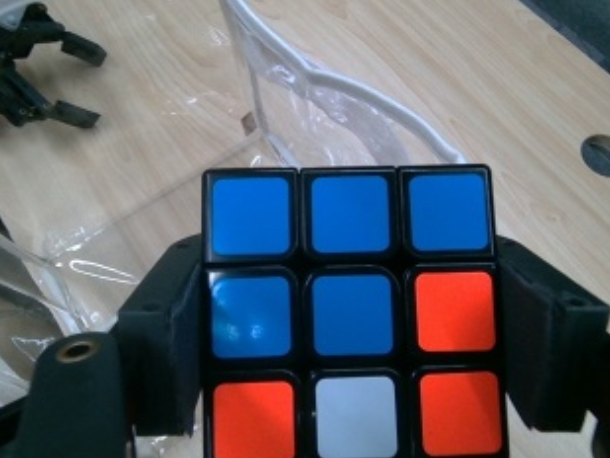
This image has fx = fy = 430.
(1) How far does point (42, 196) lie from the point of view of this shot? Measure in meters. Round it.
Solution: 0.41
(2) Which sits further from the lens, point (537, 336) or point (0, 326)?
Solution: point (0, 326)
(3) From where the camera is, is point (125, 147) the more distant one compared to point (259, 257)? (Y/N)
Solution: Y
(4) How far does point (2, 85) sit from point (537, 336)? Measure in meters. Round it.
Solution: 0.45
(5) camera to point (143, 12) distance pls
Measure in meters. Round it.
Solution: 0.48
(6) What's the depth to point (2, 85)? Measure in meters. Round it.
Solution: 0.37
